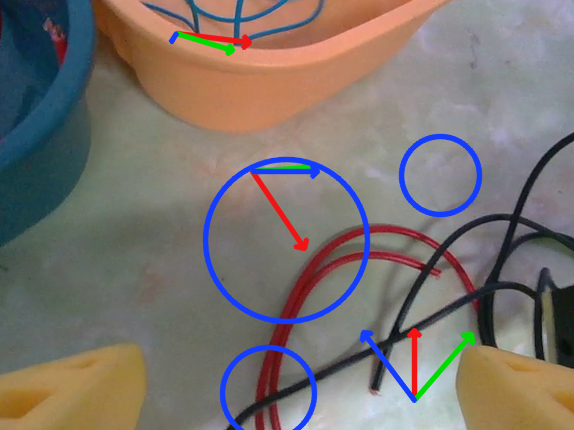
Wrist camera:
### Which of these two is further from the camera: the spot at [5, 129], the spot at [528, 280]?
It would be the spot at [528, 280].

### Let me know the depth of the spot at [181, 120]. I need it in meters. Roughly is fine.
0.17 meters from the camera.

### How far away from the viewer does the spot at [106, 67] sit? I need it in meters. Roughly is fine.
It's about 0.17 meters away.

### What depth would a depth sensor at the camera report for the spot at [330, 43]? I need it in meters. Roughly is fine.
Looks like 0.12 meters.

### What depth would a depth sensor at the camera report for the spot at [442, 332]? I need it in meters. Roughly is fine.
Estimated at 0.17 meters.

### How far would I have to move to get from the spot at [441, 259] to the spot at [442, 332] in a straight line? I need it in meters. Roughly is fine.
They're about 0.03 meters apart.

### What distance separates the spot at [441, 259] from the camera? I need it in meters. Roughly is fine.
The depth is 0.18 meters.

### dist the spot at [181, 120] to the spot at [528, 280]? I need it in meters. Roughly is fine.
roughly 0.18 meters

